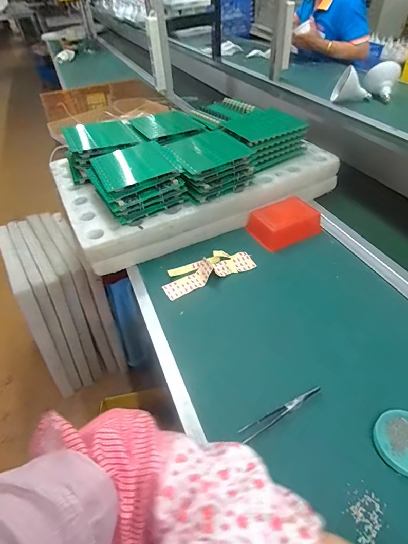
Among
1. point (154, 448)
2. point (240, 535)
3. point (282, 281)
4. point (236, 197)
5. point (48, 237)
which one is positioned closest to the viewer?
point (240, 535)

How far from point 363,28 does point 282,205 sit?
1390 mm

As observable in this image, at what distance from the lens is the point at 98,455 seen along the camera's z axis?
240 millimetres

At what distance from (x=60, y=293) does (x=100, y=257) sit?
461 mm

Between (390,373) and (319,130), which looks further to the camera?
(319,130)

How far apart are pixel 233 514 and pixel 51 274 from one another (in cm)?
81.3

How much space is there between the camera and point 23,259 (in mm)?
935

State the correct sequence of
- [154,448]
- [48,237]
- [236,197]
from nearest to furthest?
[154,448] → [236,197] → [48,237]

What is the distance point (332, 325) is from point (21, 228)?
101.6 cm

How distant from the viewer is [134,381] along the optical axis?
1239 mm

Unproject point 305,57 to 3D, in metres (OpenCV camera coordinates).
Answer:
(0.523, -1.105, 1.622)

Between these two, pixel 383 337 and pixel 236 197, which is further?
pixel 236 197

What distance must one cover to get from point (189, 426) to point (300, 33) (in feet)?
6.124

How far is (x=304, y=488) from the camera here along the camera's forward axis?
0.447 m

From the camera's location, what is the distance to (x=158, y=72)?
1201 mm

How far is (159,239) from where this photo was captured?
1.875 ft

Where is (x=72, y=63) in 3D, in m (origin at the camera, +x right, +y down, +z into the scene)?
(-0.900, -1.422, 2.149)

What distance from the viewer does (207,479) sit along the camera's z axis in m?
0.240

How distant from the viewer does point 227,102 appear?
2.690 ft

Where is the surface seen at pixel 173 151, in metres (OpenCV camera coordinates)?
(-0.067, -0.262, 0.688)

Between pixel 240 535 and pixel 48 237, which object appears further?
pixel 48 237

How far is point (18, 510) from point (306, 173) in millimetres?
666

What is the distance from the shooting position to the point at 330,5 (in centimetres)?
144.4
